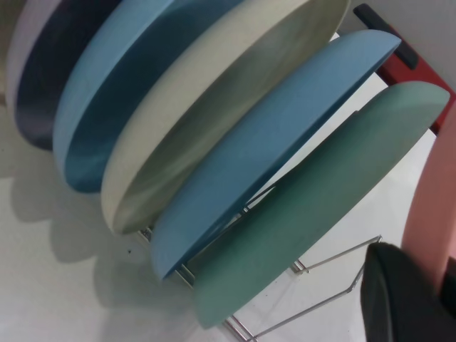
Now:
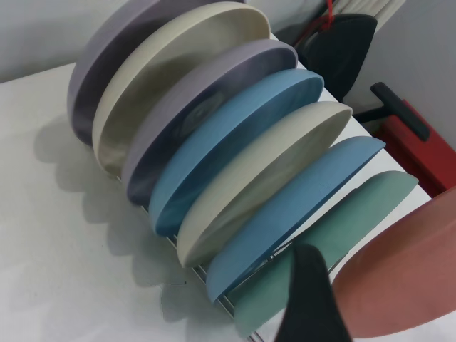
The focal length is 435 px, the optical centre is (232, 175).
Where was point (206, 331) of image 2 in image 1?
[160, 312]
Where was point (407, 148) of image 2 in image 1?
[393, 78]
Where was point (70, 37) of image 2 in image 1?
out of view
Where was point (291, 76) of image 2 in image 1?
out of view
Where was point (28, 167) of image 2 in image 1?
out of view
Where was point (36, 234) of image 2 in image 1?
out of view
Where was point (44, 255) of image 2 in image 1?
out of view
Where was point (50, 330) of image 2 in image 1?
out of view
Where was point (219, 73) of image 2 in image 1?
out of view
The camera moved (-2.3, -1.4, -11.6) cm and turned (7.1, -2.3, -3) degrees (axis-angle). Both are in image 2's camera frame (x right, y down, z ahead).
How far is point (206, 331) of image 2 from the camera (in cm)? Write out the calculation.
In image 1: (160, 312)
Lens distortion: small
Corrected for the turn = (160, 312) rotated by (-7.1, 2.3, 3) degrees = (166, 369)
Parallax in x = 166 − 206 = -40 px
Pixels from centre = 166 − 232 = -66 px
Depth = (focal length × move right − pixels from centre × move ahead) ÷ parallax = (435 × (-2.3) − (-66) × (-11.6)) ÷ (-40) = (-1000.5 − 765.6) ÷ (-40) = -1766.1 ÷ (-40) = 44.2 cm
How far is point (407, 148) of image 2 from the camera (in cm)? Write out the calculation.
In image 1: (393, 78)
Lens distortion: small
Corrected for the turn = (393, 78) rotated by (-7.1, 2.3, 3) degrees = (413, 141)
Parallax in y = 141 − 148 = -7 px, too small to triangulate
Estimated depth ≈ 153.0 cm
